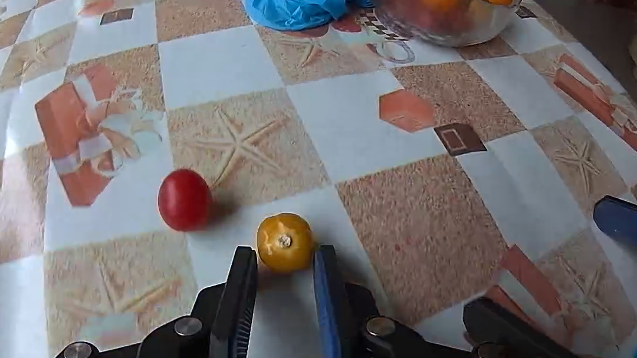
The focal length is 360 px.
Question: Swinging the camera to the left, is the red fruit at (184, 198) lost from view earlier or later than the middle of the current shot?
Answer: Later

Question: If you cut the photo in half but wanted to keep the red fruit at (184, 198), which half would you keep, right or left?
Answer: Left

